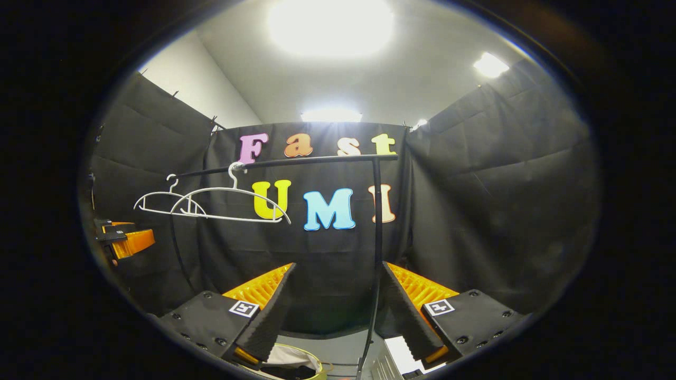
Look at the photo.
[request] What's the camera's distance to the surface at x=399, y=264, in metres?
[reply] 1.046 m.
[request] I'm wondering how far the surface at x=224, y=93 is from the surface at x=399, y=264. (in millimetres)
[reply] Roughly 3305 mm.
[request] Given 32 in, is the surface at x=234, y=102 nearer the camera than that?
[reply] Nope.
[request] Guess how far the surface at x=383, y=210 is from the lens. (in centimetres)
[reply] It's about 112.9 cm away.
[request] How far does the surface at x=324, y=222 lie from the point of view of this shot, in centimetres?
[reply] Estimated at 111.3 cm.
